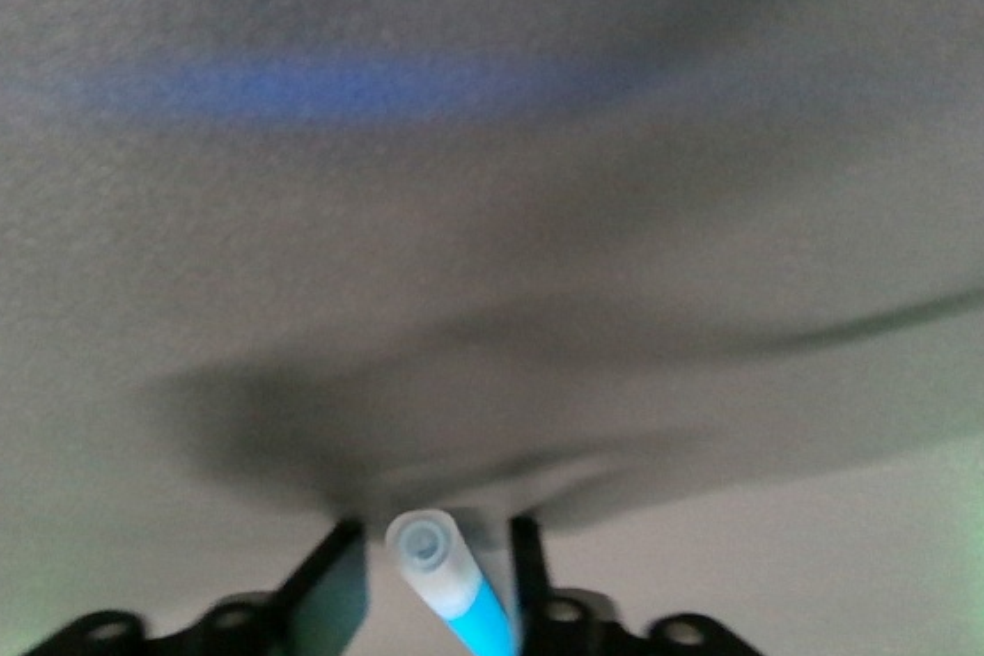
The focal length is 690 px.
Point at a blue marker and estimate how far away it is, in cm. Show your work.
Pixel: (428, 545)
Edges: (431, 608), (485, 578)
Size in pixels = √((485 - 431)² + (608 - 578)²) = 62 px
Real size ≈ 1.4 cm
Depth = focal length × real size / size in pixels = 690 × 1.4 / 62 = 15.6 cm
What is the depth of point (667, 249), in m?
0.084
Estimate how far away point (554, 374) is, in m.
0.106
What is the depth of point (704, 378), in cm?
11.1
